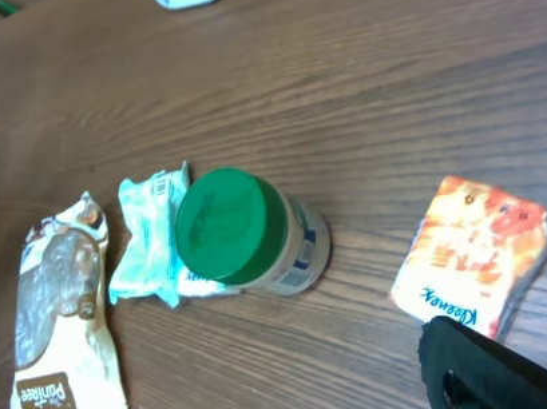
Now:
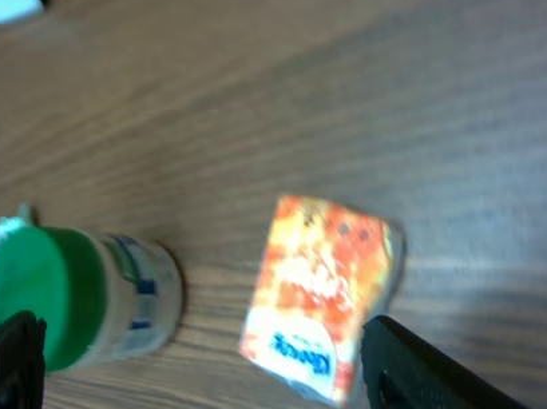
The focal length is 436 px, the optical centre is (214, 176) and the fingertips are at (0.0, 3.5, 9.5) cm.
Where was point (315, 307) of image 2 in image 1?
[467, 269]
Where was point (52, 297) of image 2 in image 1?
[251, 221]
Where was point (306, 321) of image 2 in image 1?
[458, 279]
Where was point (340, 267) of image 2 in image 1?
[496, 239]
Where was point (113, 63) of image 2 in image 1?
[280, 52]
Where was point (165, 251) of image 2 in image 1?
[319, 214]
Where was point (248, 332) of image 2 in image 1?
[397, 283]
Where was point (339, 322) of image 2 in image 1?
[490, 284]
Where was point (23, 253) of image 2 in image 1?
[223, 185]
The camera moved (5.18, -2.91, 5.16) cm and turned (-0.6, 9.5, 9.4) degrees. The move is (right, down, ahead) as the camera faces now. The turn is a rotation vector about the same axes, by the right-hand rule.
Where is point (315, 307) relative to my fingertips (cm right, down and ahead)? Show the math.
In image 1: (467, 269)
Lens distortion: small
With the camera's turn undone = (467, 269) rotated by (0.6, -9.5, -9.4) degrees = (388, 224)
Shift in y = 224 - 307 = -83 px
Pixels from centre = 224 - 176 = 48 px
Depth = (focal length * move down - pixels from centre * move ahead) / shift = (436 * (-2.91) - 48 * 5.16) / (-83) = (-1268.76 - 247.68) / (-83) = -1516.44 / (-83) = 18.3 cm
Right of the camera = (x - centre x) * depth / focal length = (315 - 214) * 18.3 / 436 = 4.2 cm
Down from the camera = (y - centre y) * depth / focal length = (307 - 176) * 18.3 / 436 = 5.5 cm
Offset = (right, down, depth) - fingertips = (4.2, 5.5, 18.3) - (0.0, 3.5, 9.5) = (4.2, 2.0, 8.8) cm
If I closed now, would that point be between the fingertips? no
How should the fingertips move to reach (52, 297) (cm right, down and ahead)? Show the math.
In image 1: (251, 221)
Lens distortion: small
With the camera's turn undone = (251, 221) rotated by (0.6, -9.5, -9.4) degrees = (185, 216)
Shift in x = 185 - 52 = 133 px
Pixels from centre = 185 - 214 = -29 px
Depth = (focal length * move right - pixels from centre * move ahead) / shift = (436 * 5.18 - (-29) * 5.16) / 133 = (2258.48 - (-149.64)) / 133 = 2408.12 / 133 = 18.1 cm
Right of the camera = (x - centre x) * depth / focal length = (52 - 214) * 18.1 / 436 = -6.7 cm
Down from the camera = (y - centre y) * depth / focal length = (297 - 176) * 18.1 / 436 = 5.0 cm
Offset = (right, down, depth) - fingertips = (-6.7, 5.0, 18.1) - (0.0, 3.5, 9.5) = (-6.7, 1.5, 8.6) cm
If I closed now, would that point be between the fingertips? no
